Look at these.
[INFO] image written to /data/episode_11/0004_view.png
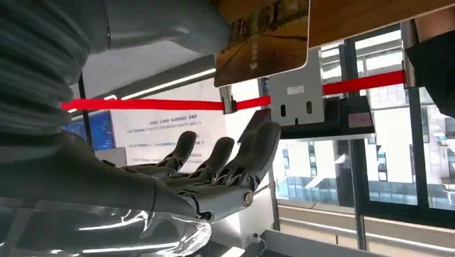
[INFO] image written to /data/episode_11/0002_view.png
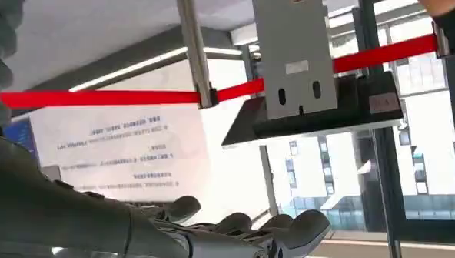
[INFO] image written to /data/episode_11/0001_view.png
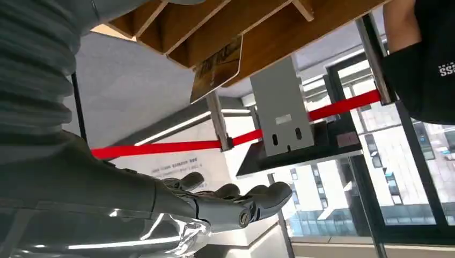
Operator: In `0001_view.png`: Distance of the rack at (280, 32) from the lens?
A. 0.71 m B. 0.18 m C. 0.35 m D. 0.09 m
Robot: B
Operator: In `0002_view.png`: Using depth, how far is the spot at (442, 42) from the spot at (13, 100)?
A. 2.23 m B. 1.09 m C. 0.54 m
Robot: B
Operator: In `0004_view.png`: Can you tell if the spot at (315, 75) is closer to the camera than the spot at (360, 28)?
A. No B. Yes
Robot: A
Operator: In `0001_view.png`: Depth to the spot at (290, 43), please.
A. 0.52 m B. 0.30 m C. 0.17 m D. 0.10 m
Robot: C
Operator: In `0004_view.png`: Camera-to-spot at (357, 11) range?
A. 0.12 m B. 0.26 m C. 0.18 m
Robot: A
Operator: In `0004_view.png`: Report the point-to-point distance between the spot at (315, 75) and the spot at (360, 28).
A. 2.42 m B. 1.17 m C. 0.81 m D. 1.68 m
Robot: C
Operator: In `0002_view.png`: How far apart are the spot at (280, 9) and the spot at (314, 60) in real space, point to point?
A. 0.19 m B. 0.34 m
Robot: A
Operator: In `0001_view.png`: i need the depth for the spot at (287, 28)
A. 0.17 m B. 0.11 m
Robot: A
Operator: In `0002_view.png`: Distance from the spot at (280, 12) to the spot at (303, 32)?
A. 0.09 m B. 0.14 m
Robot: A
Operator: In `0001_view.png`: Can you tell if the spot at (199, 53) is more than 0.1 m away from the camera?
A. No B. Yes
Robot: B
